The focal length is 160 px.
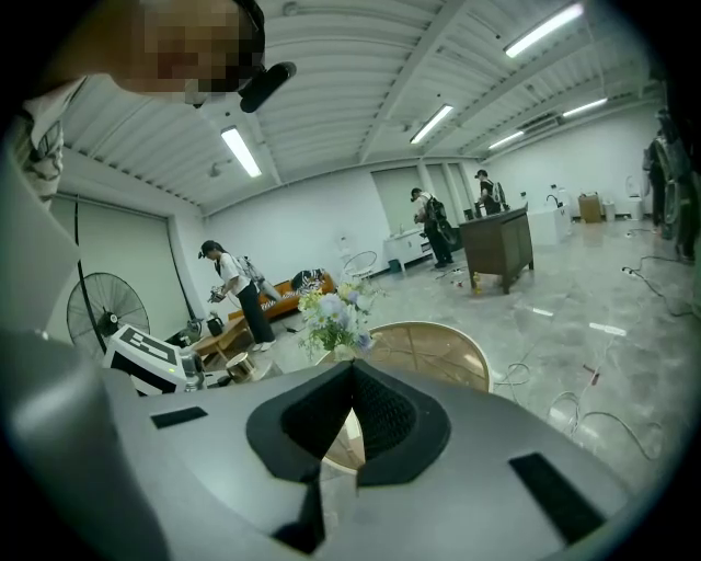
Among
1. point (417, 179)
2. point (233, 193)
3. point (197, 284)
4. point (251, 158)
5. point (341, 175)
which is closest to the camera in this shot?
point (251, 158)

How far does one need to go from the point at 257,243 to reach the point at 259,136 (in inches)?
84.29

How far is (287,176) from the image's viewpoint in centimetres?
303.6

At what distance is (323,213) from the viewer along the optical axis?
3.461 m

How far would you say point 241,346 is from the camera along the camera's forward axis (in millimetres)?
2206

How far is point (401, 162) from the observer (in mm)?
3767

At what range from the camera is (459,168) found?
4.170 metres

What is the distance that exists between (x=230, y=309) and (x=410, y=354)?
3.626 meters

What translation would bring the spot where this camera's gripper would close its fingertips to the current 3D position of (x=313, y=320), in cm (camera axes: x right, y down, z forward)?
(-7.4, 3.3, 23.7)

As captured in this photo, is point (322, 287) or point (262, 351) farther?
point (322, 287)

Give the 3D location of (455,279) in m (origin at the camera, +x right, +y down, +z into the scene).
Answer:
(1.416, -0.004, 2.057)

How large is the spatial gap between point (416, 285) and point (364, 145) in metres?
2.955

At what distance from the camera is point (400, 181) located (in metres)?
3.894

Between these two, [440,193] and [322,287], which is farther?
[440,193]

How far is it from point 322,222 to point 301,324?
2.200m

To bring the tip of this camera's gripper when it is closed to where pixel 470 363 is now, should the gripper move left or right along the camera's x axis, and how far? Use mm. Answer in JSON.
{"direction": "right", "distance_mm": 380}

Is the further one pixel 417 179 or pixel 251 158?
pixel 417 179

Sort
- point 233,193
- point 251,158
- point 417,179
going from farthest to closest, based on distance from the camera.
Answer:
point 417,179, point 233,193, point 251,158

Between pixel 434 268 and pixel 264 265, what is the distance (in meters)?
3.419

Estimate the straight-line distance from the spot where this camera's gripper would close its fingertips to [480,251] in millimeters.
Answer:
1865

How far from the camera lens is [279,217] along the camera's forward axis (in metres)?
3.273

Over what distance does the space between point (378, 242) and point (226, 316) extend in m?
3.628

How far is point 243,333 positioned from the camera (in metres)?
2.244

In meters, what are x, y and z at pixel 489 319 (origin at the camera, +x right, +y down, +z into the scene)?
(1.093, 0.312, 1.080)

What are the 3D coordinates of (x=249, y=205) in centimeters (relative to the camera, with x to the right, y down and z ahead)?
(-222.6, -162.9, 309.9)

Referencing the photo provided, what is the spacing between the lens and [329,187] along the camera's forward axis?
3431 millimetres

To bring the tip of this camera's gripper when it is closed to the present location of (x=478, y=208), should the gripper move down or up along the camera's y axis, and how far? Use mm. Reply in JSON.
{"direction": "up", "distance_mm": 881}
